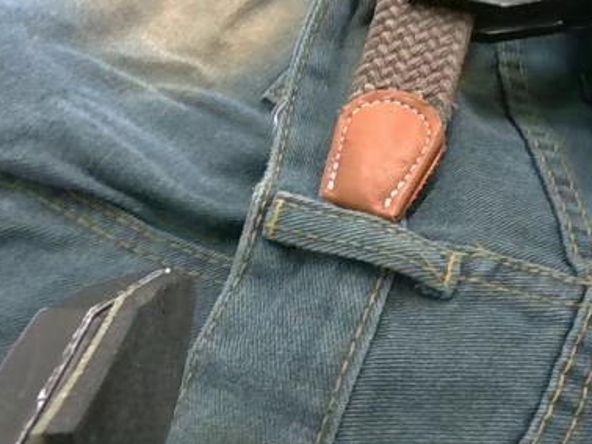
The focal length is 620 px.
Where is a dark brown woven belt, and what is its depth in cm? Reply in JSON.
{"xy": [387, 146], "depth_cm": 16.9}
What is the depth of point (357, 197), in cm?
16.4
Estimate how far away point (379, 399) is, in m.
0.16
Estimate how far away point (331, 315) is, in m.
0.16
